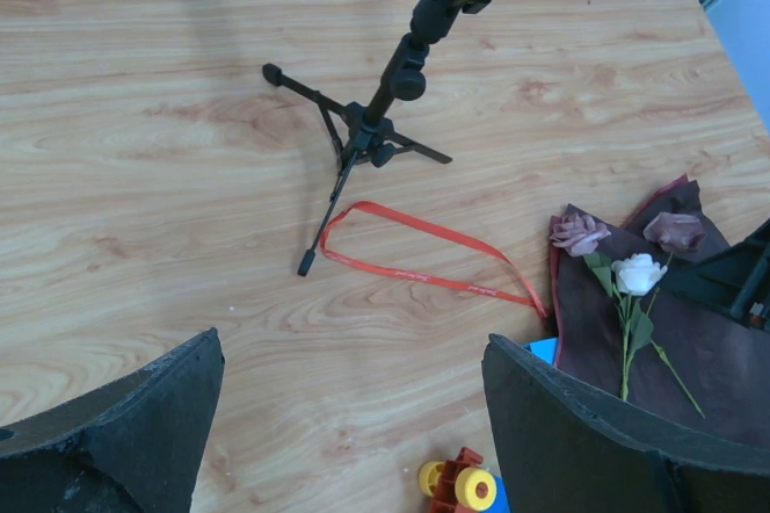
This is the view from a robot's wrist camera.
gripper aperture needed for the white rose? -> approximately 5.0 centimeters
